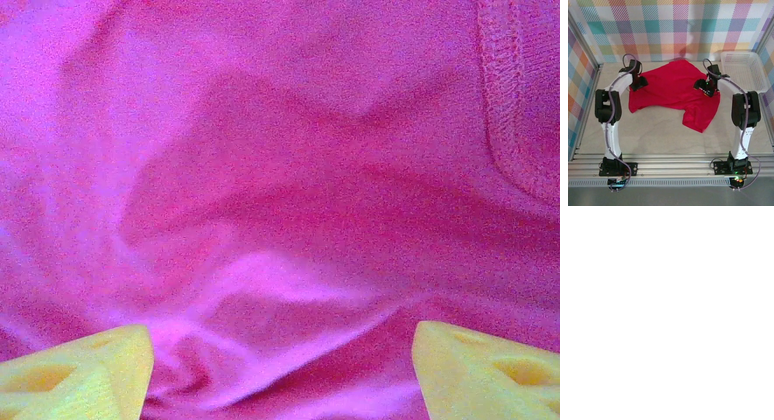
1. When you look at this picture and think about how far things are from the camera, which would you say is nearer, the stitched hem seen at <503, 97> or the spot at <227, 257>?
the stitched hem seen at <503, 97>
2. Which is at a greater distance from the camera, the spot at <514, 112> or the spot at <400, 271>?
the spot at <400, 271>
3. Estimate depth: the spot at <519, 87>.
10.9 cm
